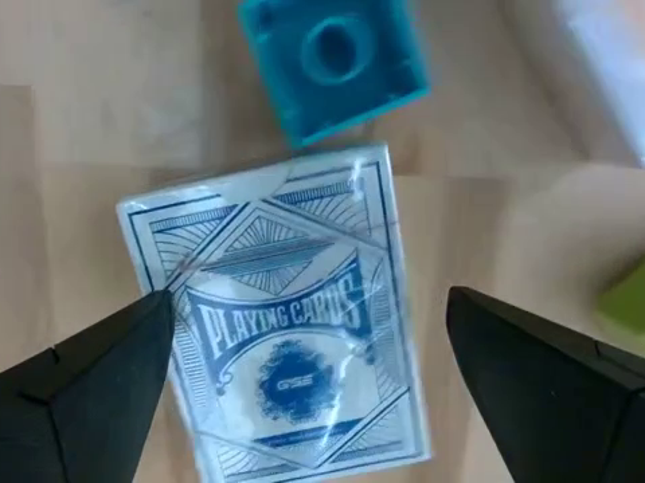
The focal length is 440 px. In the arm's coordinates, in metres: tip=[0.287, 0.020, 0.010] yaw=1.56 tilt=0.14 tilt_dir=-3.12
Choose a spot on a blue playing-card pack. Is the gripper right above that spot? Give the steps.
Blue playing-card pack: at (281, 322)
Spot straight below the gripper: (320, 312)
Offset right in the picture ≈ -0.010 m
Offset up in the picture ≈ -0.002 m
Picture right, in the arm's axes = (cos(yaw), sin(yaw)) = (cos(1.56), sin(1.56)) = (0.011, 1.000)
Picture up, in the arm's axes = (-sin(yaw), cos(yaw)) = (-1.000, 0.011)
Move = offset right × picture right + offset up × picture up = -0.010 × (0.011, 1.000) + (-0.002) × (-1.000, 0.011) = (0.002, -0.010) m
Target = tip + move = (0.287, 0.020) + (0.002, -0.010) = (0.289, 0.010) m
Length of the move = √(0.002² + (-0.010)²) = 0.010 m
Lined up (within 0.02 m)? 0.010 < 0.02, so yes
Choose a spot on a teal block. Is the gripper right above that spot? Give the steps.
Teal block: at (336, 61)
Spot straight below the gripper: (320, 312)
Offset right in the picture ≈ 0.002 m
Offset up in the picture ≈ 0.059 m
Picture right, in the arm's axes = (cos(yaw), sin(yaw)) = (cos(1.56), sin(1.56)) = (0.011, 1.000)
Picture up, in the arm's axes = (-sin(yaw), cos(yaw)) = (-1.000, 0.011)
Move = offset right × picture right + offset up × picture up = 0.002 × (0.011, 1.000) + 0.059 × (-1.000, 0.011) = (-0.059, 0.003) m
Target = tip + move = (0.287, 0.020) + (-0.059, 0.003) = (0.228, 0.023) m
Length of the move = √((-0.059)² + 0.003²) = 0.059 m
Lined up (within 0.02 m)? 0.059 ≥ 0.02, so no
